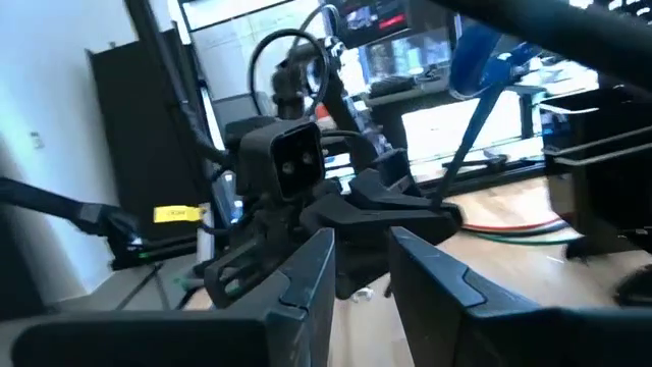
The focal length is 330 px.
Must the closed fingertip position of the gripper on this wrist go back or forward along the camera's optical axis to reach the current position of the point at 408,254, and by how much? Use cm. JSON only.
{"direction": "back", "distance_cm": 2.6}

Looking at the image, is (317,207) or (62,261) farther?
(62,261)

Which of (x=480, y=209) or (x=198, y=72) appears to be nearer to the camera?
(x=480, y=209)

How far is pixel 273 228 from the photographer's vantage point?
231 millimetres

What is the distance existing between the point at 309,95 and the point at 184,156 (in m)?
0.401

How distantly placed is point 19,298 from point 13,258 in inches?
11.93

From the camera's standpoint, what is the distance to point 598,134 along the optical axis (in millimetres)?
303

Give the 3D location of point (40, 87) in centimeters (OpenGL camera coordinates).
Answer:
(-205.5, 68.6, -229.8)

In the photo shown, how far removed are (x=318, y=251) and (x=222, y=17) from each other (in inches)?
128.79

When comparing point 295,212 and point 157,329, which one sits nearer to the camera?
point 157,329

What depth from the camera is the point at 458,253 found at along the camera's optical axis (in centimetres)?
49.3

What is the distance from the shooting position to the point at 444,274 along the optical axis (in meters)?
0.071

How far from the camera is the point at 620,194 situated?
325 mm

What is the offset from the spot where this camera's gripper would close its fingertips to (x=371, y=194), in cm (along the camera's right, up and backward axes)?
(1.5, 1.2, -10.1)

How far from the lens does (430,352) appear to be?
0.239 feet

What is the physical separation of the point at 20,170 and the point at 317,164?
2.808 m

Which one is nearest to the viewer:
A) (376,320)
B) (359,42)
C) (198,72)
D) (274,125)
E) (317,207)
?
(317,207)

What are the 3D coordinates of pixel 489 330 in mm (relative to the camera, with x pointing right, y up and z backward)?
(24, -22, -50)

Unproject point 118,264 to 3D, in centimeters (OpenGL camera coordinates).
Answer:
(-49.5, -18.6, -75.9)

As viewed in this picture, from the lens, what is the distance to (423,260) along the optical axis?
7.9 cm

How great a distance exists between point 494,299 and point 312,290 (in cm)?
3.4

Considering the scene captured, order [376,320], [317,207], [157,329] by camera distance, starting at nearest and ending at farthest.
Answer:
[157,329]
[317,207]
[376,320]

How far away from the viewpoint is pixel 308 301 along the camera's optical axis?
61 mm

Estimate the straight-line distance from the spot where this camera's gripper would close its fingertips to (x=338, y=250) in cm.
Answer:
8.6

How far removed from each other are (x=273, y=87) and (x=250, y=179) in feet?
0.605

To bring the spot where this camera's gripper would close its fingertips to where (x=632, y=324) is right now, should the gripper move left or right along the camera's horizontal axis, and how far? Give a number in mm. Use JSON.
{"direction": "right", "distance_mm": 21}

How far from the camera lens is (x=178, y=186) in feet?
8.022
